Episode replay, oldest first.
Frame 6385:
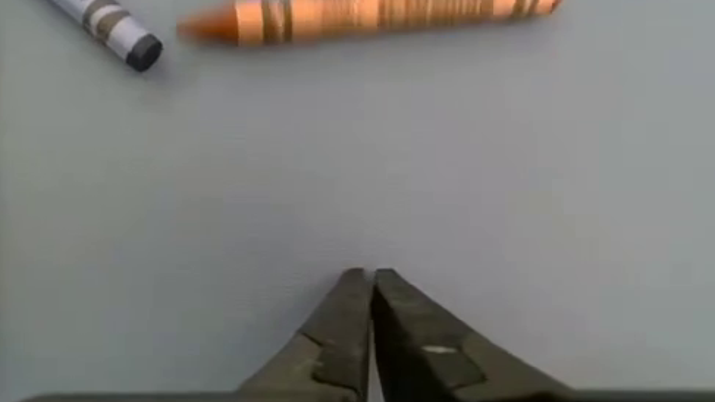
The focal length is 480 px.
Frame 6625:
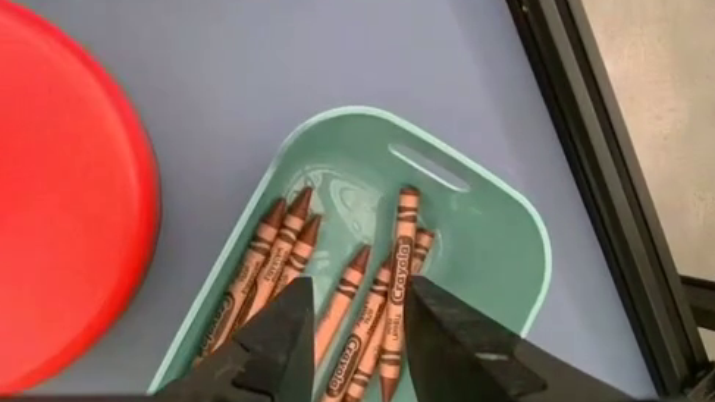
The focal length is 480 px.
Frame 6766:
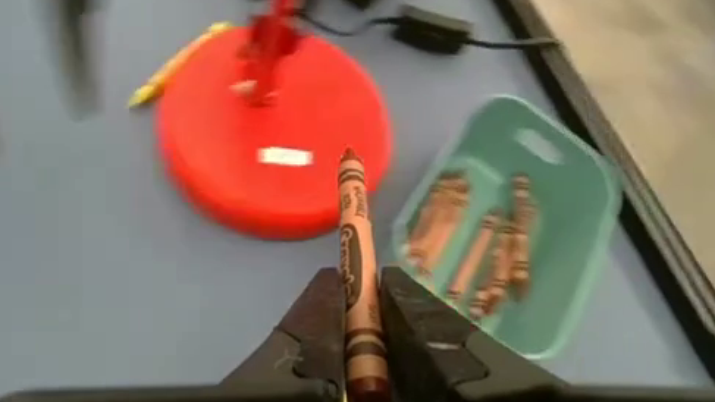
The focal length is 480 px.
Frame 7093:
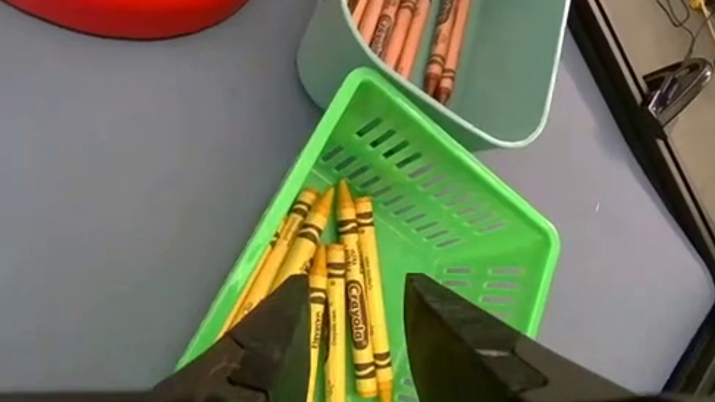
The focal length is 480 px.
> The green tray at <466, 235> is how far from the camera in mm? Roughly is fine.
about 217 mm
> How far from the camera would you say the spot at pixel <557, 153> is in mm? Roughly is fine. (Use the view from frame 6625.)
about 239 mm
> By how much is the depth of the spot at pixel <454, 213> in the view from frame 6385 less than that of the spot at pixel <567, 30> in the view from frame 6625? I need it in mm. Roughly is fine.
109 mm
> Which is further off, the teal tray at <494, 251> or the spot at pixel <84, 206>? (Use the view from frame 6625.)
the teal tray at <494, 251>
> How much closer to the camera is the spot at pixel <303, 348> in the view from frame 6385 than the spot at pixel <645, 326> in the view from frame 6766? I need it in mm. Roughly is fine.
282 mm
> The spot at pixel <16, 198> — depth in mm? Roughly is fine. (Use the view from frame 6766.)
about 242 mm
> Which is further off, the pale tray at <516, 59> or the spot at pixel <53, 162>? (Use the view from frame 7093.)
the pale tray at <516, 59>
